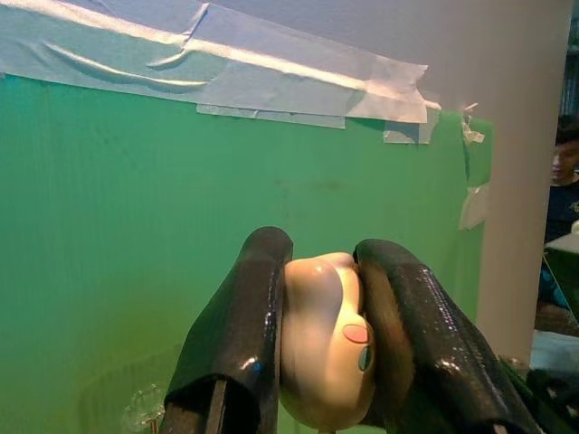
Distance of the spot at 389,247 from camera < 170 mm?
yes
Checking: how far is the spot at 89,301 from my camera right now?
approx. 146 mm
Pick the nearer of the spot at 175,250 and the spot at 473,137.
the spot at 175,250
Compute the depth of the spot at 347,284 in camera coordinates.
approx. 80 mm
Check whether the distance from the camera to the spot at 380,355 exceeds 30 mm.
yes
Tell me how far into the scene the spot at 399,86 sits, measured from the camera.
approx. 290 mm
